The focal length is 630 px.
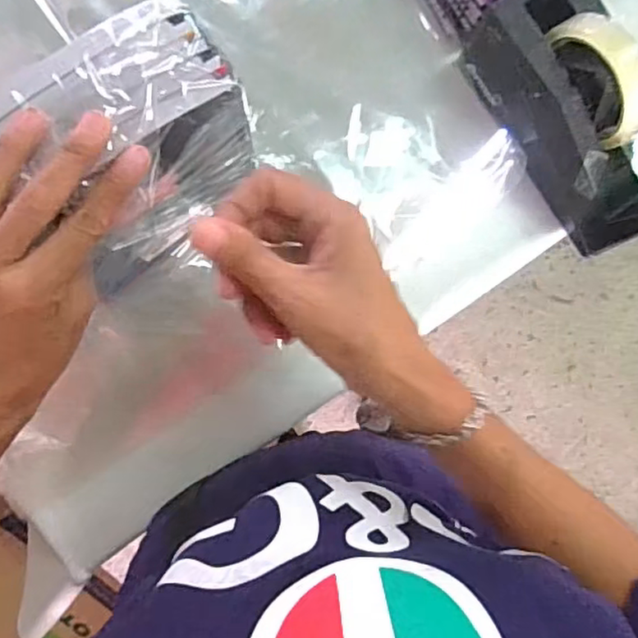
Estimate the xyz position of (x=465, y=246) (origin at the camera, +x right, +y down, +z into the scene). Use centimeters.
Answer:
(12.2, -6.0, 51.5)

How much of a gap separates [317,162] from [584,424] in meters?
0.998

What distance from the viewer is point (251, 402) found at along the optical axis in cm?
51.2

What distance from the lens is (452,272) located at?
51.7cm

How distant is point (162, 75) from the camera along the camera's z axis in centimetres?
31.4

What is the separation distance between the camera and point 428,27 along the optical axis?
516 mm

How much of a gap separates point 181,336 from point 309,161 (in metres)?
0.176

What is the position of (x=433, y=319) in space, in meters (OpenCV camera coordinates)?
(0.096, 0.000, 0.522)

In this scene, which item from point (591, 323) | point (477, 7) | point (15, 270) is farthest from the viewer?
point (591, 323)

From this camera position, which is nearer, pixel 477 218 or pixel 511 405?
pixel 477 218

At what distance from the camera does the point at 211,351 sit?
51.5cm

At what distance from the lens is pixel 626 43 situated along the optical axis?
0.406m

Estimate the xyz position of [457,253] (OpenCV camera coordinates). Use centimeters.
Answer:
(11.5, -5.4, 51.5)

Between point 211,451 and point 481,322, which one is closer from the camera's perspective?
point 211,451

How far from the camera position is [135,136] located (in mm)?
312

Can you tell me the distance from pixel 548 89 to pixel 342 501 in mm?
316

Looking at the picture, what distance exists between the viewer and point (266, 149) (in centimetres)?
50.2

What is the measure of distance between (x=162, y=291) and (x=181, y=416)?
0.103m

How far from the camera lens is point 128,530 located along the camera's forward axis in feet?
1.642

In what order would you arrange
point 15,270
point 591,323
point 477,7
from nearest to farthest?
point 15,270, point 477,7, point 591,323

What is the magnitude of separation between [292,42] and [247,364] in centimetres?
26.6

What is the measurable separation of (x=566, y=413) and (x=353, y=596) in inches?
44.81
